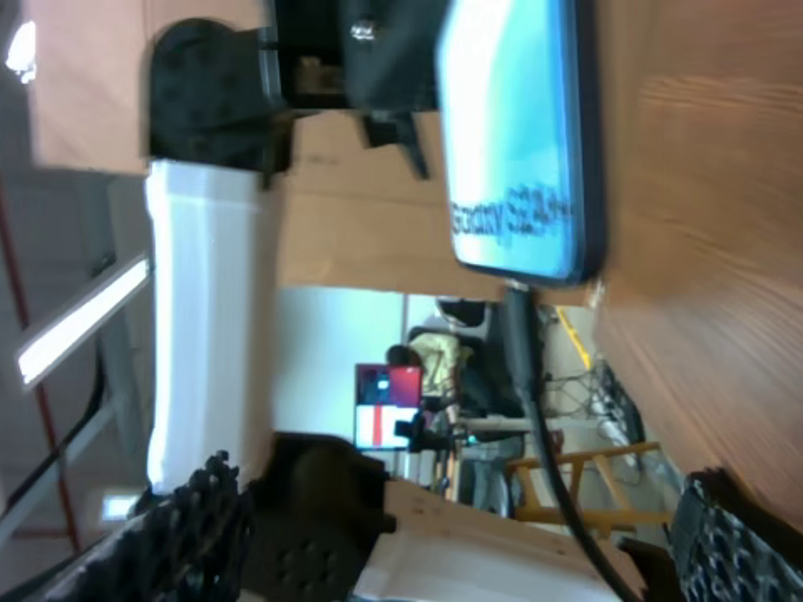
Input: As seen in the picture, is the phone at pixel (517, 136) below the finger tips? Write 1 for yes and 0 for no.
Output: 0
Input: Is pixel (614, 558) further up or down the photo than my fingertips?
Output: down
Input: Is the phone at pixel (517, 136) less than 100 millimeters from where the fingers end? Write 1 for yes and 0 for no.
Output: 1
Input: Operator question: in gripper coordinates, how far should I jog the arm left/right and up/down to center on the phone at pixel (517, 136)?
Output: 8 millimeters right; 56 millimeters up
